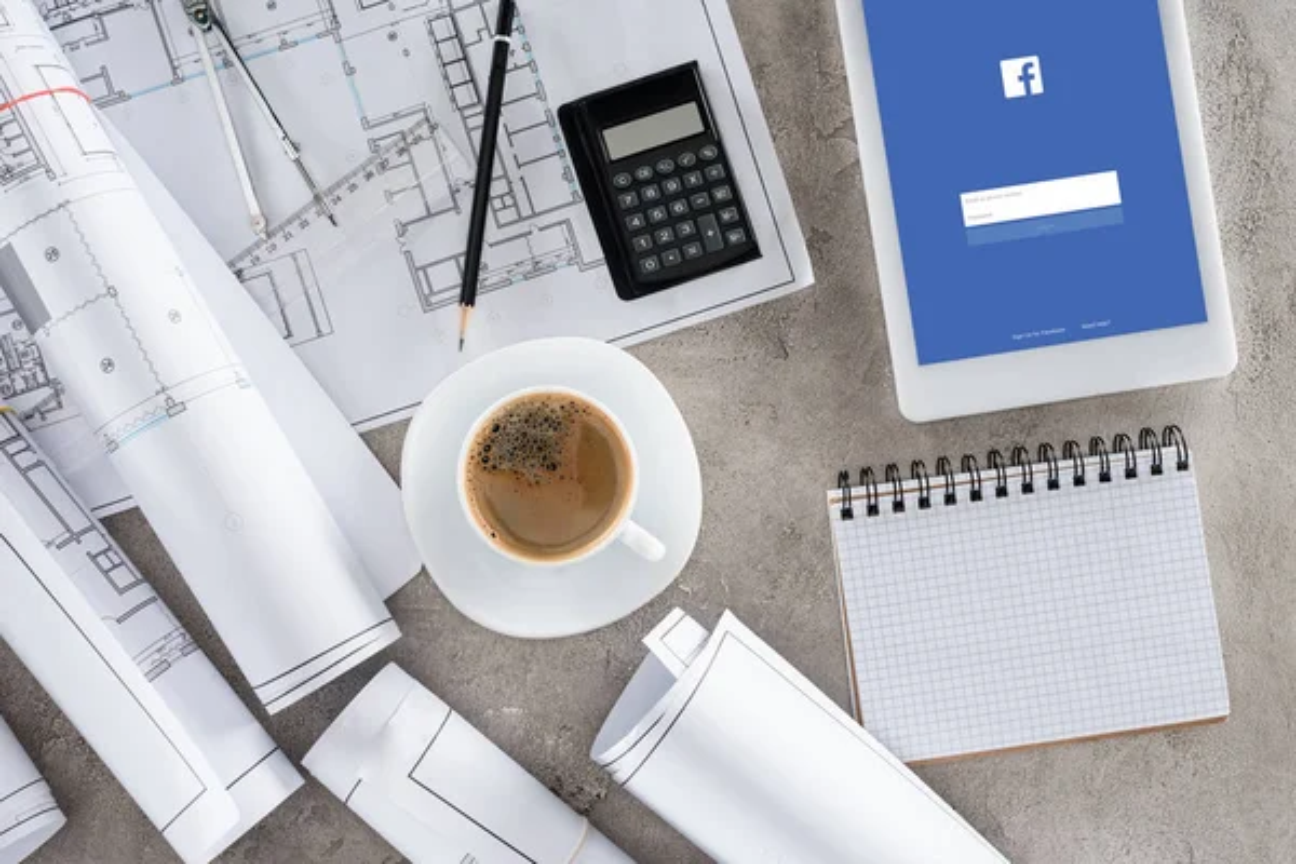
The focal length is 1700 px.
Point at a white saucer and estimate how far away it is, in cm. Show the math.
Position in the image: (564, 584)
Edges: (450, 601), (655, 376)
Size in the image = √((655 − 450)² + (601 − 376)²) = 304 px
True size ≈ 15.0 cm
Depth = focal length × true size / size in the image = 1700 × 15.0 / 304 = 83.9 cm
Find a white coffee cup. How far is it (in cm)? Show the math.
Position in the image: (610, 534)
Edges: (469, 433), (664, 547)
Size in the image = √((664 − 469)² + (547 − 433)²) = 226 px
True size ≈ 10.7 cm
Depth = focal length × true size / size in the image = 1700 × 10.7 / 226 = 80.5 cm
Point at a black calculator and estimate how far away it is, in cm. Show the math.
Position in the image: (657, 182)
Edges: (625, 85), (692, 279)
Size in the image = √((692 − 625)² + (279 − 85)²) = 205 px
True size ≈ 10.5 cm
Depth = focal length × true size / size in the image = 1700 × 10.5 / 205 = 87.1 cm
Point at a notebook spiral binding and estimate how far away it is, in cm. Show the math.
Position in the image: (1020, 465)
Edges: (843, 495), (1184, 448)
Size in the image = √((1184 − 843)² + (495 − 448)²) = 344 px
True size ≈ 18.1 cm
Depth = focal length × true size / size in the image = 1700 × 18.1 / 344 = 89.4 cm
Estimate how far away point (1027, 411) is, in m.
0.903
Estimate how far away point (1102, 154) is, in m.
0.865
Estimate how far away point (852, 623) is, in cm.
89.3
